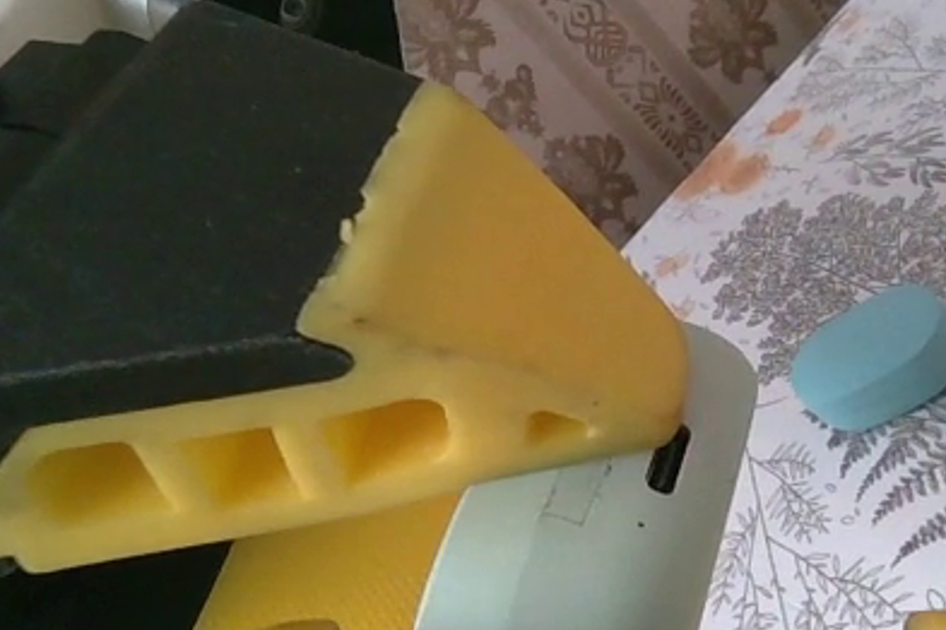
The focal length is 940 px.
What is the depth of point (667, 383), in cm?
9.4
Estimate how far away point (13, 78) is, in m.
0.124
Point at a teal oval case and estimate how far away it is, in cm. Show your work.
Pixel: (877, 361)
Endpoints: (850, 308), (905, 412)
Span in the image = √((905 - 850)² + (412 - 308)²) = 118 px
Real span ≈ 4.3 cm
Depth = focal length · real span / span in the image = 940 · 4.3 / 118 = 34.3 cm
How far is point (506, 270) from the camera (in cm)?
8.5
